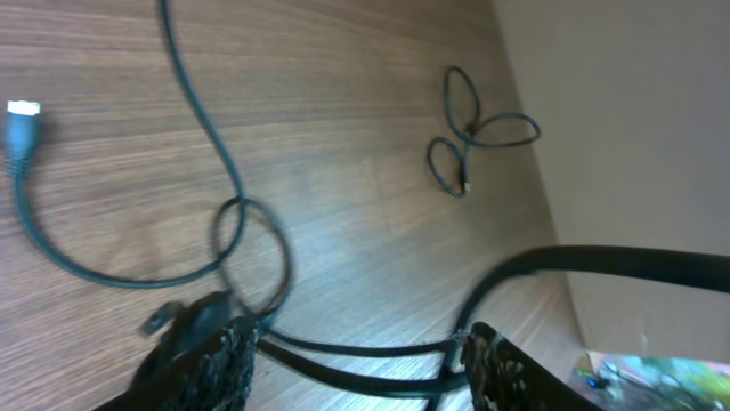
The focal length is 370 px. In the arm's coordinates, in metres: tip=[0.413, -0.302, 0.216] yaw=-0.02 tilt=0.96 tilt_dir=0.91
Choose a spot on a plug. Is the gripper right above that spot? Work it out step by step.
Plug: at (23, 114)
Spot straight below the gripper: (156, 315)
Gap right in the picture ≈ -0.094 m
Gap up in the picture ≈ 0.121 m
Picture right, in the arm's axes = (cos(yaw), sin(yaw)) = (cos(-0.02), sin(-0.02)) = (1.000, -0.020)
Picture up, in the arm's axes = (-sin(yaw), cos(yaw)) = (0.020, 1.000)
Move = gap right × picture right + gap up × picture up = -0.094 × (1.000, -0.020) + 0.121 × (0.020, 1.000) = (-0.092, 0.123) m
Target = tip + move = (0.413, -0.302) + (-0.092, 0.123) = (0.321, -0.179) m
Distance to move = √((-0.092)² + 0.123²) = 0.154 m
Lined up (within 0.02 m)? 0.154 ≥ 0.02, so no
